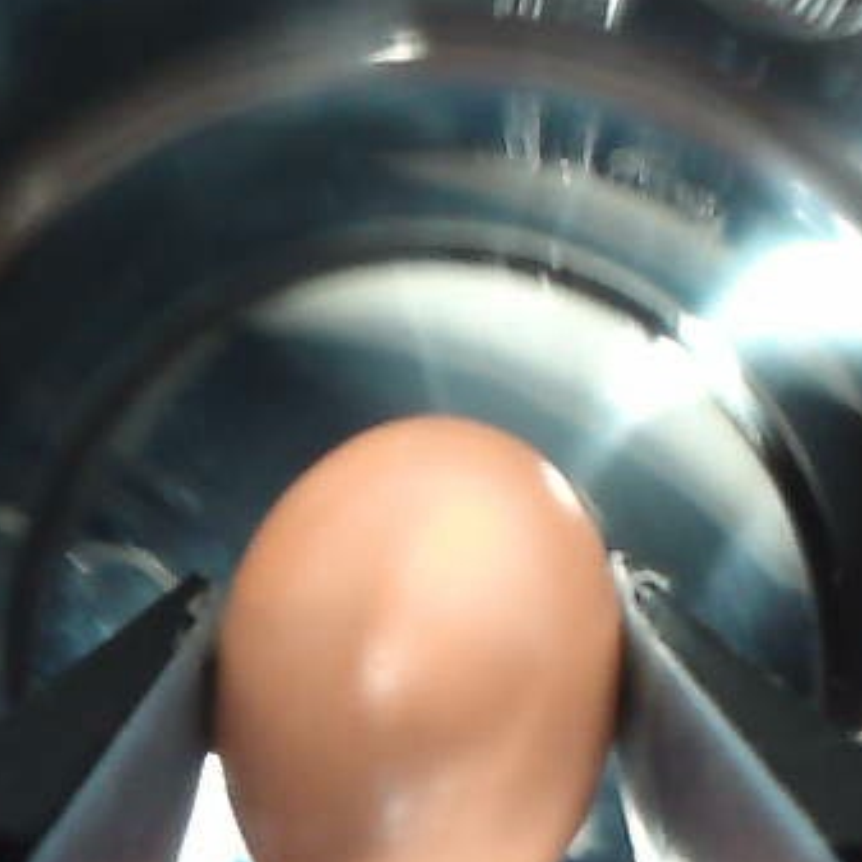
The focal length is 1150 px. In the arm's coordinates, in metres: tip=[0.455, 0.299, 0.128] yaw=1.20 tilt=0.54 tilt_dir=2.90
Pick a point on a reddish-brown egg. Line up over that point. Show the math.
Reddish-brown egg: pixel (415, 743)
Where the gripper would land: (438, 657)
Error right in the image: about -0.001 m
Error up in the image: about -0.007 m
Image right, in the arm's axes = (cos(yaw), sin(yaw)) = (cos(1.20), sin(1.20)) = (0.362, 0.932)
Image up, in the arm's axes = (-sin(yaw), cos(yaw)) = (-0.932, 0.362)
Move = error right * image right + error up * image up = -0.001 * (0.362, 0.932) + (-0.007) * (-0.932, 0.362) = (0.006, -0.003) m
Goal = tip + move = (0.455, 0.299) + (0.006, -0.003) = (0.461, 0.296) m
Length of the move = sqrt(0.006^2 + (-0.003)^2) = 0.007 m
Already lined up (within 0.02 m)? 0.007 < 0.02, so yes
